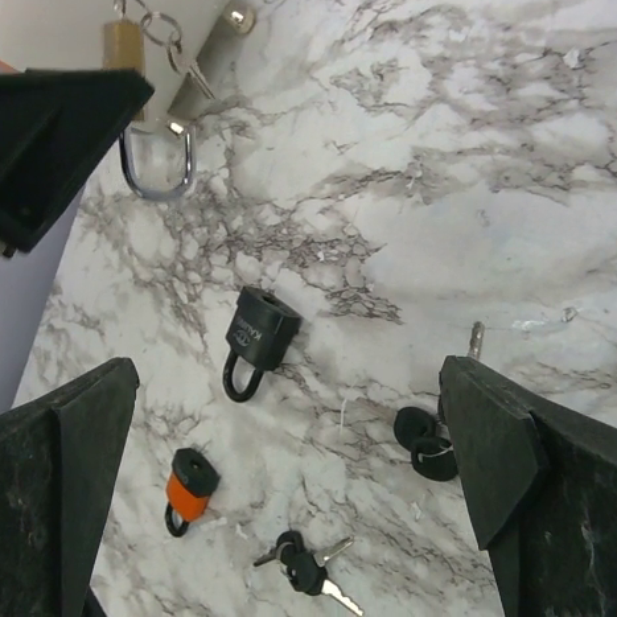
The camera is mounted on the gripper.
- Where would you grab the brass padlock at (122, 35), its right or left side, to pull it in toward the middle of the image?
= right
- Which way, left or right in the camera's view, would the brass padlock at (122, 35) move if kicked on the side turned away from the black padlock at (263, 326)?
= right
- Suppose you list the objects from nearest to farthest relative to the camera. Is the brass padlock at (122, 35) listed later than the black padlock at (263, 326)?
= no
